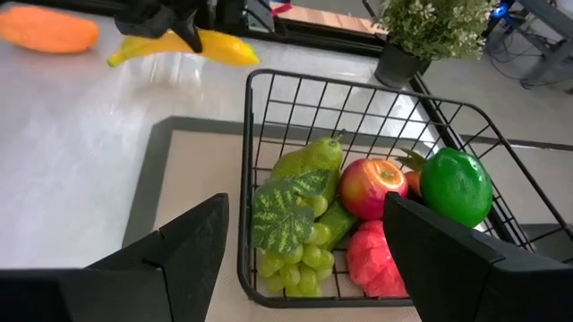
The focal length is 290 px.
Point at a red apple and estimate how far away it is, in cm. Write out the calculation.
Location: (372, 178)
Edges: (346, 207), (394, 165)
Apparent size = sqrt((394 - 346)**2 + (207 - 165)**2) = 64 px
True size ~ 6.4 cm
Depth = focal length * true size / apparent size = 290 * 6.4 / 64 = 29.0 cm
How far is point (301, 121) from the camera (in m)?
0.445
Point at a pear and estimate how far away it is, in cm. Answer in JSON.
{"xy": [319, 156], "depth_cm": 28.6}
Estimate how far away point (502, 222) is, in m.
0.388
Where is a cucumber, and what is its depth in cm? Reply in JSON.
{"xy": [337, 218], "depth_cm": 29.9}
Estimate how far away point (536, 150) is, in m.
2.008
